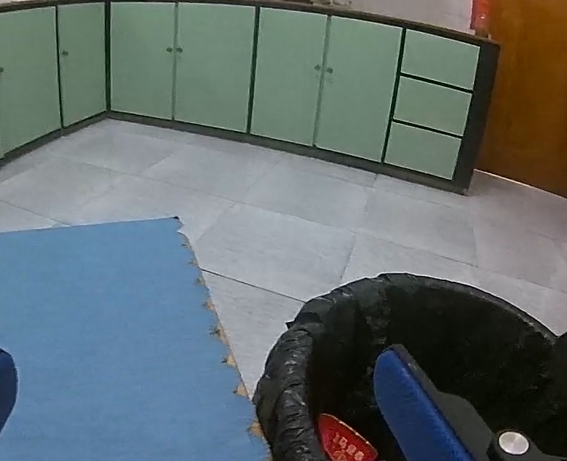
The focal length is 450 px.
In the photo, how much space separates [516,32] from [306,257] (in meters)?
1.849

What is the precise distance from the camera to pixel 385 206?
6.175ft

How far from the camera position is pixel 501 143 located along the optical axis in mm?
2398

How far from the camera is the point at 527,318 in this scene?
0.460 metres

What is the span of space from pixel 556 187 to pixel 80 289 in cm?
278.4

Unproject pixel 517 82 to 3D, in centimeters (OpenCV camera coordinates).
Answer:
(138.8, -81.7, 222.1)

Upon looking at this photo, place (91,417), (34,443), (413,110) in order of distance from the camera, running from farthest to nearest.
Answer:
(413,110) → (91,417) → (34,443)

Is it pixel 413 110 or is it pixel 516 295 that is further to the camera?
pixel 413 110

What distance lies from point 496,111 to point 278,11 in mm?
1365

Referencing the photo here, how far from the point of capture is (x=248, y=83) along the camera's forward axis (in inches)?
85.88

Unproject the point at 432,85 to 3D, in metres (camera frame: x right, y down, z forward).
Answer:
(0.714, -0.654, 1.920)

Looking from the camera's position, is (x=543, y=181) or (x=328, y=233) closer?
(x=328, y=233)

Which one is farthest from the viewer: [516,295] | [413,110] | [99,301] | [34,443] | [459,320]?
[413,110]

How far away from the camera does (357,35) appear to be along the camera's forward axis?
1.917 meters

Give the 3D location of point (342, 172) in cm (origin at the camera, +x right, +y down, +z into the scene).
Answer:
(28.9, -27.7, 213.9)

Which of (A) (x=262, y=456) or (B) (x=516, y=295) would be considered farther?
(B) (x=516, y=295)

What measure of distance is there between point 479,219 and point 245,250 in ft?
3.706

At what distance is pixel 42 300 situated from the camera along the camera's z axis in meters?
0.391

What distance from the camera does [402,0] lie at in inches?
87.06

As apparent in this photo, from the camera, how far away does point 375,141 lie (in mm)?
2130

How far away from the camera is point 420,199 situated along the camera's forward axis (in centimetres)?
199.2

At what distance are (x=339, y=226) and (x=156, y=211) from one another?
684mm

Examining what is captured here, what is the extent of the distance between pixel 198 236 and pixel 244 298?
34.8 centimetres
